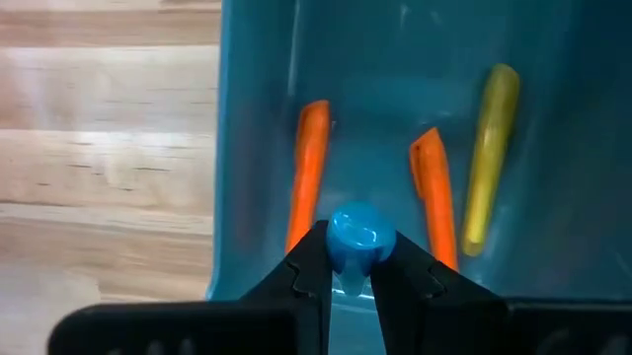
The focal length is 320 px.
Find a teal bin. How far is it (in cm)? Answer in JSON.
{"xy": [396, 58], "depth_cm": 14.5}
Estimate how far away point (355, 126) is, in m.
0.15
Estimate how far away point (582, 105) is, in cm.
13.0
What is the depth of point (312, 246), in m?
0.08
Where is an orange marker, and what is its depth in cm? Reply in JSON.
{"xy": [312, 134], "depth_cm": 15.1}
